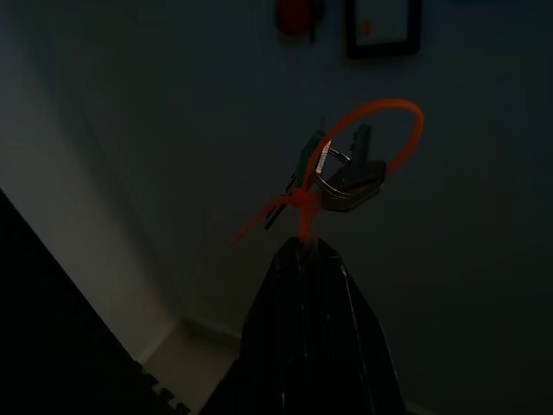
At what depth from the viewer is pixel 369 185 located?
101 millimetres

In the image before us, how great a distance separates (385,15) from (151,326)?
0.886 m

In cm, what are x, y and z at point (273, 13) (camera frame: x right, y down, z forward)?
(-0.2, -21.9, 38.4)

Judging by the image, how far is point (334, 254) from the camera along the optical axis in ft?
0.300

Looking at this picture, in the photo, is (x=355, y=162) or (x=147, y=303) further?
(x=147, y=303)

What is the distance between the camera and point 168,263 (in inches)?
34.15

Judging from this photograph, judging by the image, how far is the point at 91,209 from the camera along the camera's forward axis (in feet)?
2.585

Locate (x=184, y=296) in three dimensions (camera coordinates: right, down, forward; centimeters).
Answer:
(-24.2, 23.3, 91.8)

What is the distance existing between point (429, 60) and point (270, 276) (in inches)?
12.96

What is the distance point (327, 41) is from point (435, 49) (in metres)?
0.111

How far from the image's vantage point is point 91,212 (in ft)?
2.587

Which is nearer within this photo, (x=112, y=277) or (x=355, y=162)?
(x=355, y=162)

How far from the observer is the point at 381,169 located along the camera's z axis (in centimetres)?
10.1

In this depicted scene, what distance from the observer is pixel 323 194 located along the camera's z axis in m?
0.107

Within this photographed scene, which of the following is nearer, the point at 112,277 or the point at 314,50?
the point at 314,50

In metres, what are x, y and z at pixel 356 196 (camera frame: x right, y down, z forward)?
(0.024, -0.004, 0.104)

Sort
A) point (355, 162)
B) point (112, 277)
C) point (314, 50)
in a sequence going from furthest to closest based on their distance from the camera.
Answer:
point (112, 277) → point (314, 50) → point (355, 162)

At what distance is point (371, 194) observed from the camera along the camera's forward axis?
0.332ft

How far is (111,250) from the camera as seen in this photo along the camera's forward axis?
819 millimetres

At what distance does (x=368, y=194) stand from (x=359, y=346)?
0.046m

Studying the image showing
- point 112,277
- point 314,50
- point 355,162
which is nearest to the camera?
point 355,162

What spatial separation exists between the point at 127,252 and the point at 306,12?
69.4cm

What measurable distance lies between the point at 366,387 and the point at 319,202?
0.181 feet
